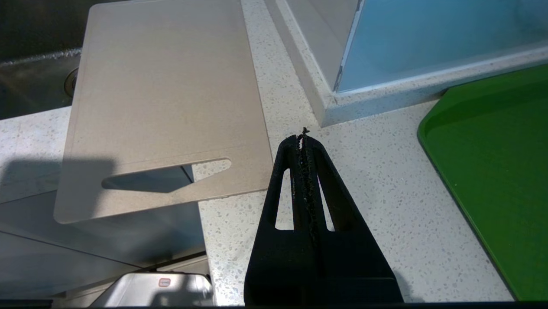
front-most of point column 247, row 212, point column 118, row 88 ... point column 247, row 212
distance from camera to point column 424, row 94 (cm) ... 38
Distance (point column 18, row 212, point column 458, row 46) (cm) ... 64
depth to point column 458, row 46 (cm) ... 33
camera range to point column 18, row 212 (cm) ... 41
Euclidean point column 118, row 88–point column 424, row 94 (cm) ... 42
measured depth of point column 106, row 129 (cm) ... 35
